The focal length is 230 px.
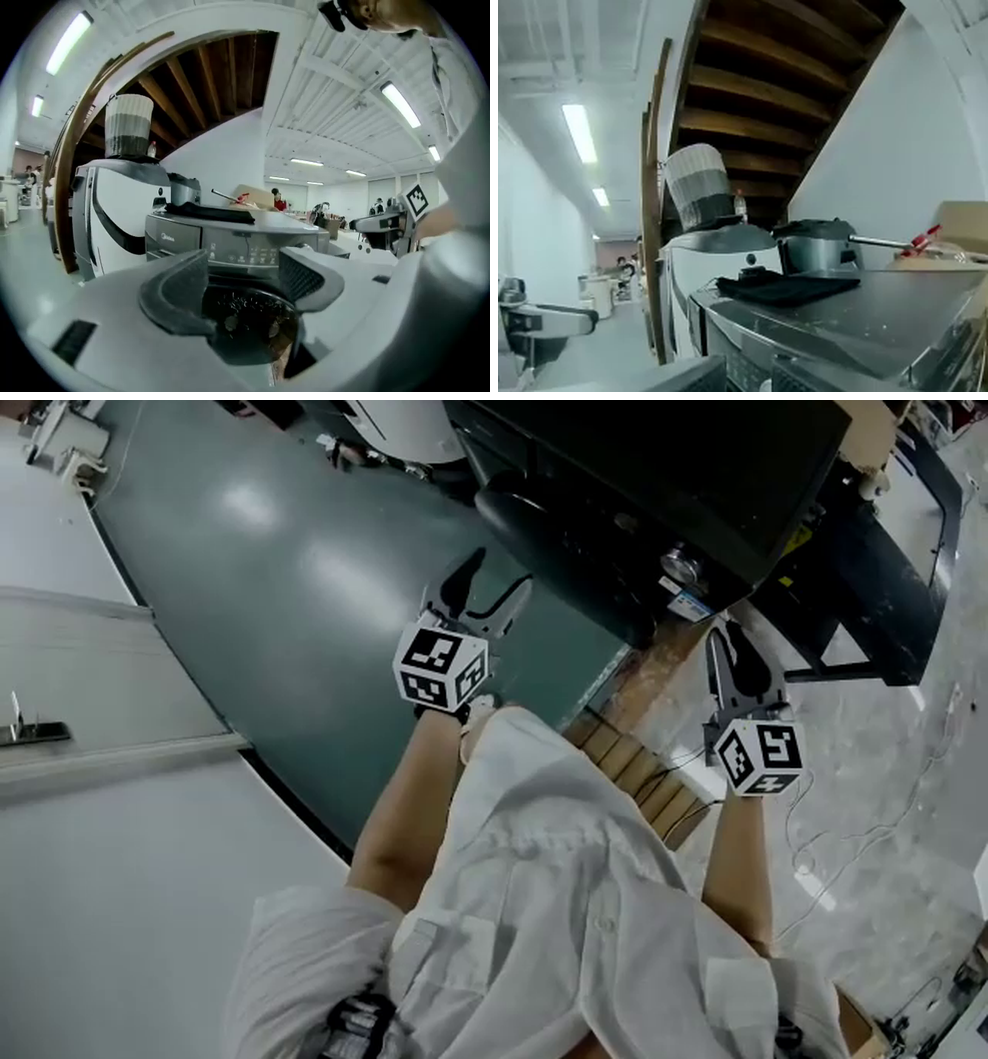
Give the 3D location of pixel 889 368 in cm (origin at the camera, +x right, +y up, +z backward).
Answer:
(11.5, -12.9, -12.3)

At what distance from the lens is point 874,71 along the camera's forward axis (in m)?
1.551

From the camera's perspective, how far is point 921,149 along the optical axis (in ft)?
4.268

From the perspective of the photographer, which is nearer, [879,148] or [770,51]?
[770,51]

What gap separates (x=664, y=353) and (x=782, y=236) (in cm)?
145.9

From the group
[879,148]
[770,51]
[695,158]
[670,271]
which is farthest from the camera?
[879,148]

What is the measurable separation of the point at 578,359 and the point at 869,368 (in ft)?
9.304

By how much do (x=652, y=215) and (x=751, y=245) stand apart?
1.206 meters

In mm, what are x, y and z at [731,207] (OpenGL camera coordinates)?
(-63, -65, -1260)

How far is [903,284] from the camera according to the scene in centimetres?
39.7

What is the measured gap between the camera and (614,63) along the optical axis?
1.557m

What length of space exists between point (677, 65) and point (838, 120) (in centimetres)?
129.4

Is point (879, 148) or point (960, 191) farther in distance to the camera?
point (879, 148)

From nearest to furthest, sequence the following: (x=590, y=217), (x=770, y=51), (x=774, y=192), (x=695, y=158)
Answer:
(x=695, y=158), (x=770, y=51), (x=774, y=192), (x=590, y=217)

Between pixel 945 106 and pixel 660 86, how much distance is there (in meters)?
1.940

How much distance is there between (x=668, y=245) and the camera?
1.137 meters

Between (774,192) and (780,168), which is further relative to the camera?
(774,192)

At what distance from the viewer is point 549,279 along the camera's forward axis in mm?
2180

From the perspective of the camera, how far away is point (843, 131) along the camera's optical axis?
5.919ft

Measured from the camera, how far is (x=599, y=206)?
3891mm

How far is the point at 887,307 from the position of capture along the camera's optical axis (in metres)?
0.274

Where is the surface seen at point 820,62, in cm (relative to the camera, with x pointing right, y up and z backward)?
(54.7, 99.5, -155.2)

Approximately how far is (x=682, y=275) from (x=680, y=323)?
0.238 m
